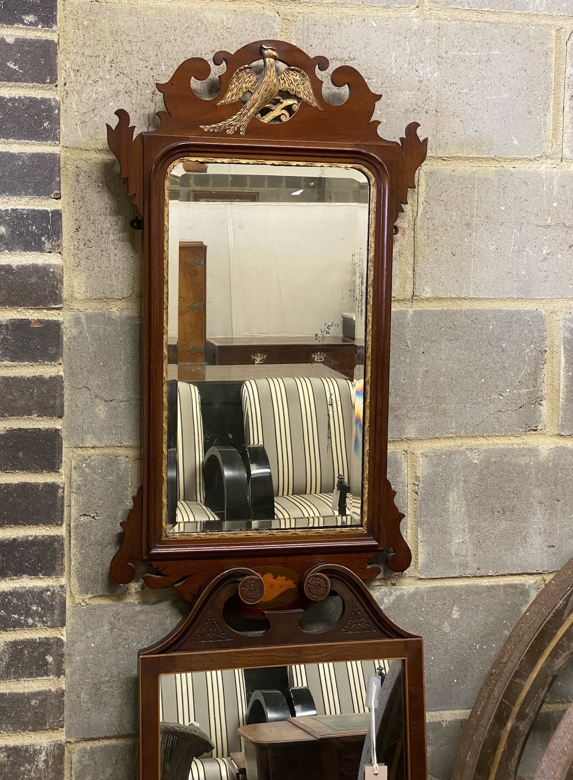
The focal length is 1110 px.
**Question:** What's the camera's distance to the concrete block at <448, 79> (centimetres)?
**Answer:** 178.3 centimetres.

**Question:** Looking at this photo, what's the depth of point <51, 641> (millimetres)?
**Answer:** 1619 millimetres.

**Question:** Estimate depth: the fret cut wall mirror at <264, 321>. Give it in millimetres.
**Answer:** 1719 millimetres.

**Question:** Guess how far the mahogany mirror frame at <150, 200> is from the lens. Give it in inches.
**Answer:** 65.5 inches.

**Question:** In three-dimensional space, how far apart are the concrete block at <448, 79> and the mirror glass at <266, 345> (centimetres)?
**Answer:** 52.2 centimetres.

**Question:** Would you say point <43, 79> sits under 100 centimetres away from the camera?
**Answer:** No.

